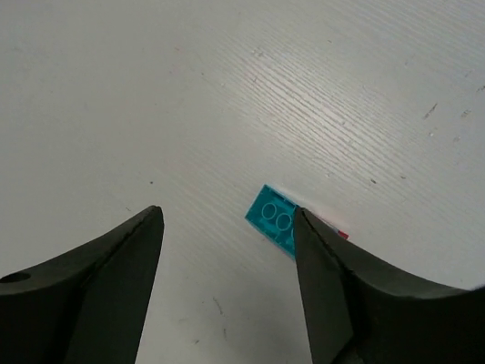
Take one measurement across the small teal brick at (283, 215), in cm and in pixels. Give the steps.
Physical size ≈ 3.2 cm
Edges: (266, 237), (294, 203)
Size in pixels = √((294 - 266)² + (237 - 203)²) = 44 px
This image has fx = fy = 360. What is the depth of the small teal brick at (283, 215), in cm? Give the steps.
Distance = focal length × physical size / size in pixels = 360 × 3.2 / 44 = 26.2 cm
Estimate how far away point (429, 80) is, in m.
0.273
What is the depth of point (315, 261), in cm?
11.2
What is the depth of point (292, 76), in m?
0.295
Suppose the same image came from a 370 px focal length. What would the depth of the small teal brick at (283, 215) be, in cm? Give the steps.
Distance = focal length × physical size / size in pixels = 370 × 3.2 / 44 = 26.9 cm
